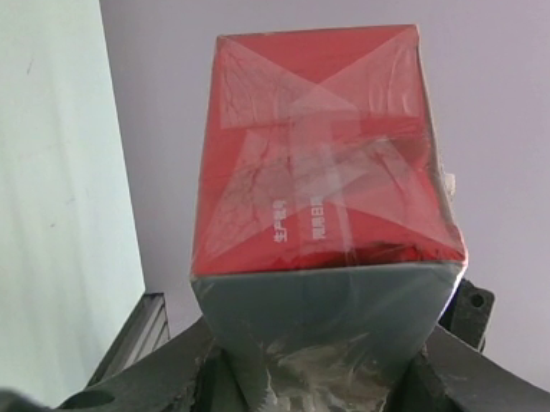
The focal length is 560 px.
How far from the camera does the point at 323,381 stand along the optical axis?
11.0 centimetres

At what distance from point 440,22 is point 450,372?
2.686ft

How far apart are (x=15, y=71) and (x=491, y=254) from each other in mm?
734

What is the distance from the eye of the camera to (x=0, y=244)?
429mm

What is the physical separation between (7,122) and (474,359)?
452 millimetres

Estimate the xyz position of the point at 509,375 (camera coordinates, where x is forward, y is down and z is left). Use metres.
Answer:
(0.080, 0.025, -0.035)

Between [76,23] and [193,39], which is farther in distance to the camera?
[193,39]

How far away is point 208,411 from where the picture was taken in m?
0.080

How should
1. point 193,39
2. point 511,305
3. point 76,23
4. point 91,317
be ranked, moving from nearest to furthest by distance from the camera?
point 91,317
point 76,23
point 193,39
point 511,305

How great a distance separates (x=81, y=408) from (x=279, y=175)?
4.4 cm

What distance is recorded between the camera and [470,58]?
0.825 meters

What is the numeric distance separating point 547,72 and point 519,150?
0.124m

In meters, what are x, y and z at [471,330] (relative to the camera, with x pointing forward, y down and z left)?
(0.326, 0.075, -0.118)

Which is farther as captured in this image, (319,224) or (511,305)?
(511,305)

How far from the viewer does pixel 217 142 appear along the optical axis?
9.9 centimetres

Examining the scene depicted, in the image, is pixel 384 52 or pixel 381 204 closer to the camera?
pixel 381 204

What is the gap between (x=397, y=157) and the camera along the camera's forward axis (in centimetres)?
9.3

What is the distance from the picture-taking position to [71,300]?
1.812ft

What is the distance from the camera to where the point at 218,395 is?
0.287 ft

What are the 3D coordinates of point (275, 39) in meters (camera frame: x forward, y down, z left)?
(0.112, -0.033, 0.000)

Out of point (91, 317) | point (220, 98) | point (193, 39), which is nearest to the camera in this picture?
point (220, 98)

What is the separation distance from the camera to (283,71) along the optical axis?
0.354ft
